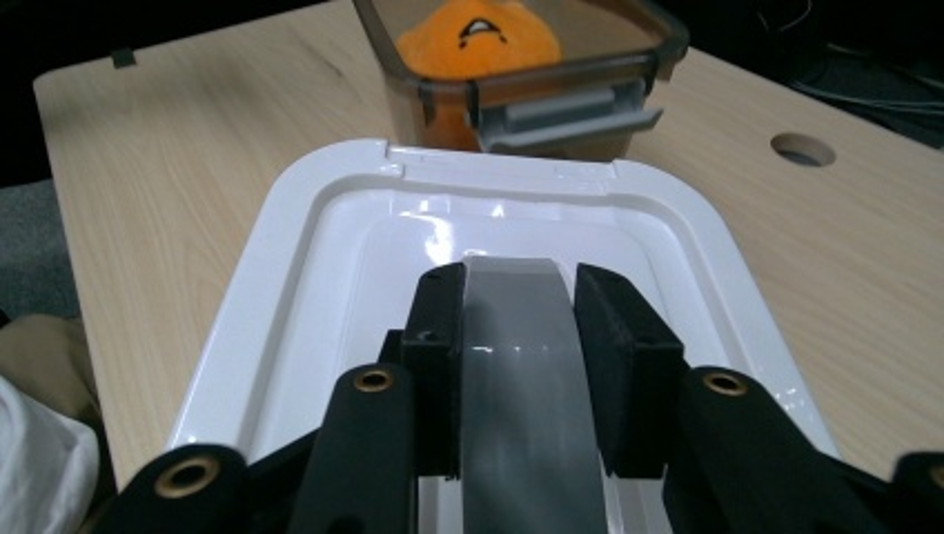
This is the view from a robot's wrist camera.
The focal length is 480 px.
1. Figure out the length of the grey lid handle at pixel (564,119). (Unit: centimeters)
8.5 centimeters
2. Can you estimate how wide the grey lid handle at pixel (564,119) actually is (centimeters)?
2.4 centimeters
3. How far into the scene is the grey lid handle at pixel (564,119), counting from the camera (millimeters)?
238 millimeters
